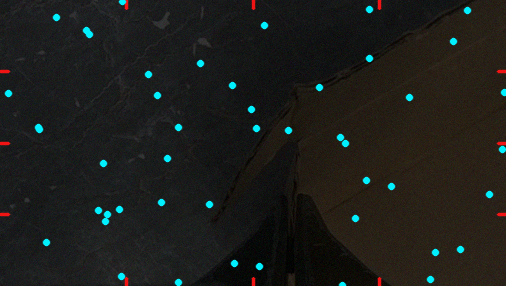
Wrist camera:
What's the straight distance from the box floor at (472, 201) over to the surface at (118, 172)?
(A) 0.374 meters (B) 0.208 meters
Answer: (B)
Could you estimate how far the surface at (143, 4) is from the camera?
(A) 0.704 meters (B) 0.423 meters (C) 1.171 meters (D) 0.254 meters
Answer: (D)
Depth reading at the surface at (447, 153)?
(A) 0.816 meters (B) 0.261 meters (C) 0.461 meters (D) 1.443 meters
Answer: (B)
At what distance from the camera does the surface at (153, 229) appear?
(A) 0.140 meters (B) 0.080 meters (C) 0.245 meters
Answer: (C)
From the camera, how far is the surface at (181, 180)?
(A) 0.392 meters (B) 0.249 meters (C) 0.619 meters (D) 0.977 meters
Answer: (B)
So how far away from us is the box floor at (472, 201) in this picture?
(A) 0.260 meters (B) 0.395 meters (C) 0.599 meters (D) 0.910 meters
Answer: (A)
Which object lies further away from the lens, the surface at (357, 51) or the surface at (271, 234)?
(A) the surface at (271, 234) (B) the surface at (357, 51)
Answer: (B)
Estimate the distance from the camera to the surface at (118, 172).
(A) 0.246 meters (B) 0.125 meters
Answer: (A)
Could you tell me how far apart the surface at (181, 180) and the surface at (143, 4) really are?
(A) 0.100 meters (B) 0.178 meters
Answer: (A)
